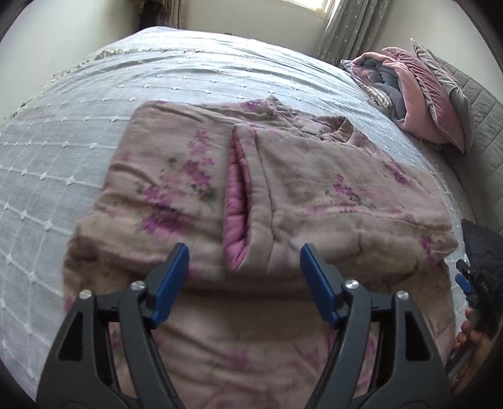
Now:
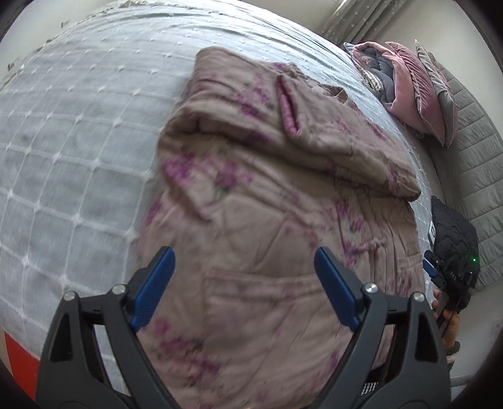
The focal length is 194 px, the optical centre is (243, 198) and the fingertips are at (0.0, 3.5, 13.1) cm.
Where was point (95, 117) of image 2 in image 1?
[33, 215]
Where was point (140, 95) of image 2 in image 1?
[73, 184]
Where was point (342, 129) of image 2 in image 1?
[346, 200]
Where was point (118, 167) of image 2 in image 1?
[47, 286]
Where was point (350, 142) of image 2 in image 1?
[357, 230]
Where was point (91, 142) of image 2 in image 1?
[29, 249]
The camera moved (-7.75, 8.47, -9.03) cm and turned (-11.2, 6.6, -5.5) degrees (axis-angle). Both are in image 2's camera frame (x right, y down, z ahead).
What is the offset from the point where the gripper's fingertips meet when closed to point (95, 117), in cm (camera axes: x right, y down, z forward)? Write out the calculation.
Same point in image 1: (33, 215)
Lens distortion: too large to triangulate
Estimated depth ≈ 19.1 cm
Right of the camera ≈ -20.4 cm
Down from the camera ≈ -11.2 cm
Offset = (right, down, depth) − fingertips = (-20.4, -11.2, 19.1) − (0.0, 3.5, 13.1) = (-20.4, -14.7, 6.0) cm
Would closing now pinch that exact spot? no
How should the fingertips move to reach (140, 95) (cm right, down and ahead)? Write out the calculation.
Same point in image 1: (73, 184)
Lens distortion: too large to triangulate
Estimated depth ≈ 23.0 cm
Right of the camera ≈ -15.4 cm
Down from the camera ≈ -15.4 cm
Offset = (right, down, depth) − fingertips = (-15.4, -15.4, 23.0) − (0.0, 3.5, 13.1) = (-15.4, -18.9, 9.9) cm
Would closing now pinch that exact spot? no
